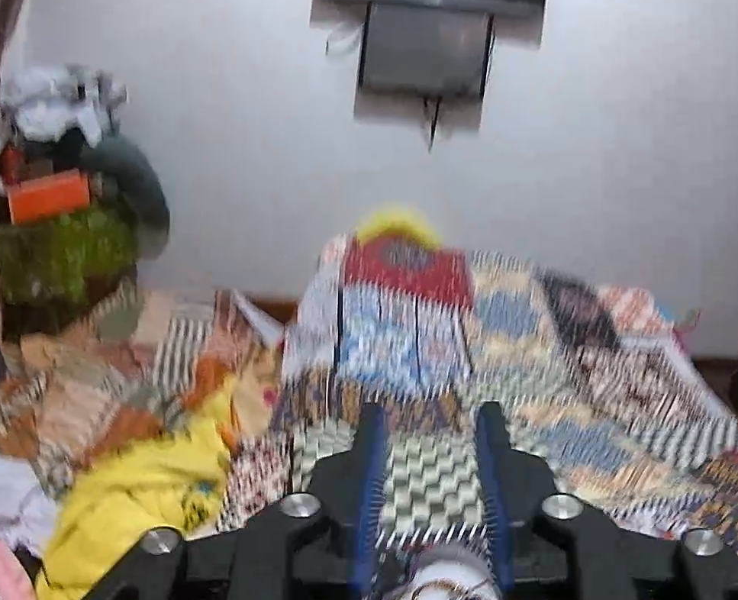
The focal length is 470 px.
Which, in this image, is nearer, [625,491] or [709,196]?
[625,491]

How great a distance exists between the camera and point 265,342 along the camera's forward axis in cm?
104.1

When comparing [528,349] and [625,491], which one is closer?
[625,491]

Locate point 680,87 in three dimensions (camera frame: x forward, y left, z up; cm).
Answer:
(129.2, -109.6, 78.2)

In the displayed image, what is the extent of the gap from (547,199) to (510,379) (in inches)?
40.97

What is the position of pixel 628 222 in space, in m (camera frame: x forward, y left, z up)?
(1.517, -0.943, 0.289)

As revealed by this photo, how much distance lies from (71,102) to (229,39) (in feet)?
1.91

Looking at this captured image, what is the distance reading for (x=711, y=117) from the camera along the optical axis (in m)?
1.31

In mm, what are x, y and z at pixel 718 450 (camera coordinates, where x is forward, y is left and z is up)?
(463, -448, -201)

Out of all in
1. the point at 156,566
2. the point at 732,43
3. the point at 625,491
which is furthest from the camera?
the point at 732,43

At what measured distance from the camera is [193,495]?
18.16 inches

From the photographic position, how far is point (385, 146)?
4.930ft

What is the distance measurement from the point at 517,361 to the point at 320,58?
1.19m

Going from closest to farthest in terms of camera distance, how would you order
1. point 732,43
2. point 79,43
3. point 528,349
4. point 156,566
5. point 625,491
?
point 156,566, point 625,491, point 528,349, point 732,43, point 79,43

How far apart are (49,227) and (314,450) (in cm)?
128.3

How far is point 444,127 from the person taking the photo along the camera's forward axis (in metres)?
1.46

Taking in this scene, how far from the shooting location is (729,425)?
22.31 inches

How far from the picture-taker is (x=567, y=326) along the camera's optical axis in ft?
2.66

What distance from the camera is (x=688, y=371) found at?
0.73m

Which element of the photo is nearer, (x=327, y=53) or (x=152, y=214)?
(x=327, y=53)

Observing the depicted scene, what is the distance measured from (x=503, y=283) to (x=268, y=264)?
103.8cm

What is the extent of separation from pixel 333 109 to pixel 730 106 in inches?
58.98

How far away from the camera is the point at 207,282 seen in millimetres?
1755
